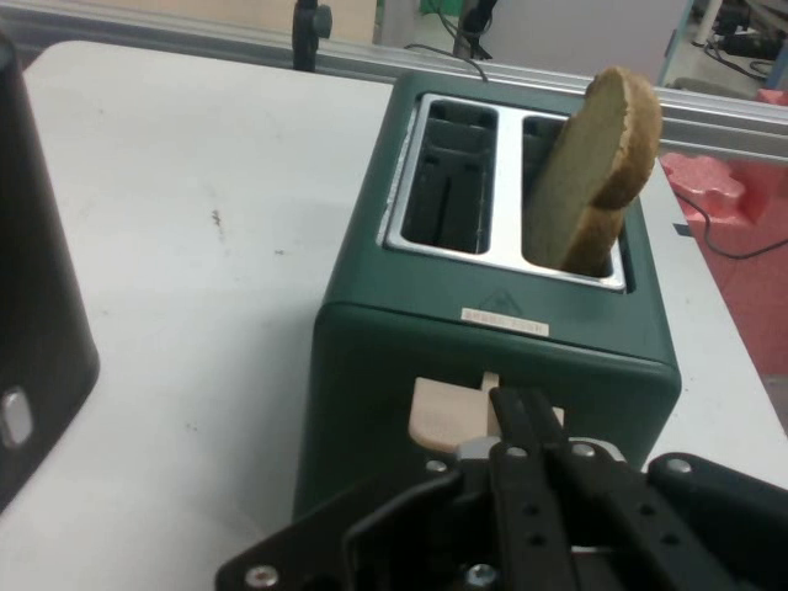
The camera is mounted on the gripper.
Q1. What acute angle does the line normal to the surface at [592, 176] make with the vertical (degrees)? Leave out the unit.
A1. 78

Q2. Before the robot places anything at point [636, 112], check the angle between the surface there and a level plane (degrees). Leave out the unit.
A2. 18

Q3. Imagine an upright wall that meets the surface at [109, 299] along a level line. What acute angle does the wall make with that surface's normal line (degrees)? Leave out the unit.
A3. 0

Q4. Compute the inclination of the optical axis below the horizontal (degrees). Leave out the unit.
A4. 39

